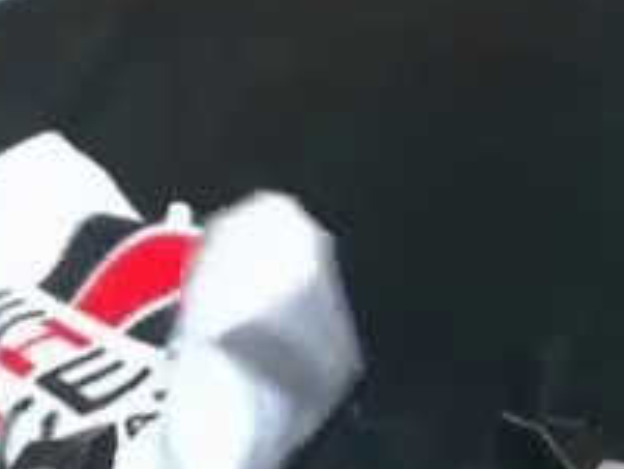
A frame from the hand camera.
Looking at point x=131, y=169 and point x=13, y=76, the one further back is point x=13, y=76.
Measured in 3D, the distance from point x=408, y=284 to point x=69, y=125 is 309 mm.
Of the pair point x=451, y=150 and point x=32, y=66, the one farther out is point x=32, y=66.
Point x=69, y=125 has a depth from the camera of 566 mm.
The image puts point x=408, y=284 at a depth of 316 mm.
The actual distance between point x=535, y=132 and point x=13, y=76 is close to 460 mm.
